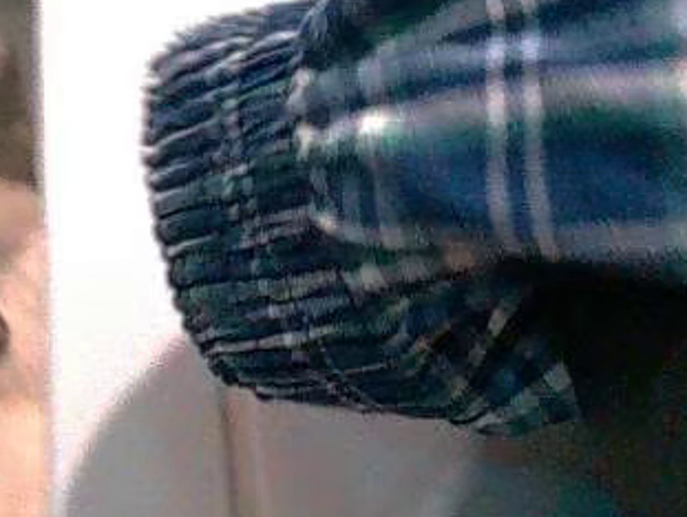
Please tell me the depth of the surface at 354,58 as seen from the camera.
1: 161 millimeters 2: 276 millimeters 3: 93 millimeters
3: 93 millimeters
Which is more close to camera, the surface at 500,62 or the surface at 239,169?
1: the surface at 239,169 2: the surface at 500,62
2: the surface at 500,62
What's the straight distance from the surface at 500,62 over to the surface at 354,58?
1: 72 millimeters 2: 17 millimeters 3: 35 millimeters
2: 17 millimeters
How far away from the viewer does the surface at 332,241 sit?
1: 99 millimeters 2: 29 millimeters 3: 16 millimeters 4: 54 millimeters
1: 99 millimeters
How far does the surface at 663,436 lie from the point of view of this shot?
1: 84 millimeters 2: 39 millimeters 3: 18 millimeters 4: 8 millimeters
1: 84 millimeters
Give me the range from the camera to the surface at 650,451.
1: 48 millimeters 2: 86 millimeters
2: 86 millimeters
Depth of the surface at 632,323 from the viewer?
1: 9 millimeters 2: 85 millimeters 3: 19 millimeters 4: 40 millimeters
2: 85 millimeters
